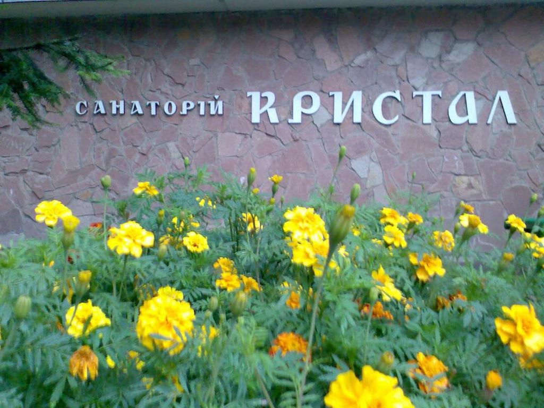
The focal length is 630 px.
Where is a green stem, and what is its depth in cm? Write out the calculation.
Position in the image: (367, 332)
Opposite edges: (363, 363), (372, 302)
Apparent size = sqrt((372 - 363)**2 + (363 - 302)**2) = 62 px
Actual size ~ 5.6 cm
Depth = focal length * actual size / apparent size = 630 * 5.6 / 62 = 56.9 cm
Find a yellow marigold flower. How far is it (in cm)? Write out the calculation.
Position in the image: (164, 323)
Opposite edges: (137, 337), (193, 309)
Apparent size = sqrt((193 - 137)**2 + (337 - 309)**2) = 63 px
Actual size ~ 5.1 cm
Depth = focal length * actual size / apparent size = 630 * 5.1 / 63 = 51.0 cm
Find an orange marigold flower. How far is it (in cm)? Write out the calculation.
Position in the image: (429, 374)
Opposite edges: (415, 356), (443, 391)
Apparent size = sqrt((443 - 415)**2 + (391 - 356)**2) = 45 px
Actual size ~ 4.1 cm
Depth = focal length * actual size / apparent size = 630 * 4.1 / 45 = 57.4 cm
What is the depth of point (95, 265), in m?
0.690
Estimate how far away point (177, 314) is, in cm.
52.9
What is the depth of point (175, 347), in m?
0.504
